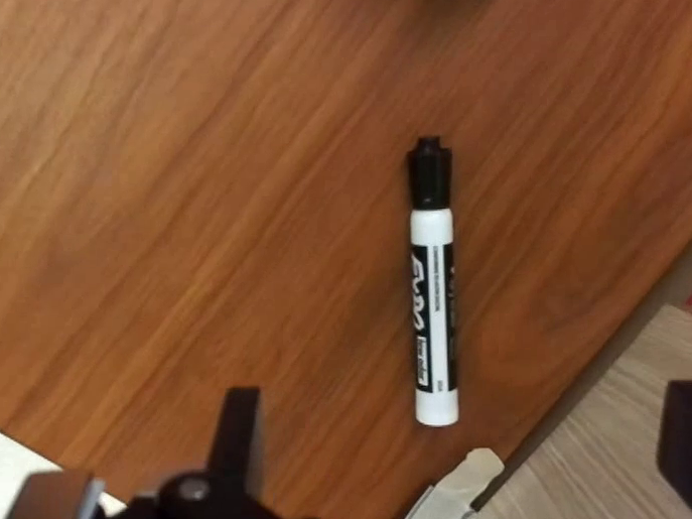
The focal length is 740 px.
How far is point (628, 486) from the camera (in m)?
0.282
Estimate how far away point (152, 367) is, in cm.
30.8
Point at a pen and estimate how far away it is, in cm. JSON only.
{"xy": [436, 293], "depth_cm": 29.7}
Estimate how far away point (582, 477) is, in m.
0.303
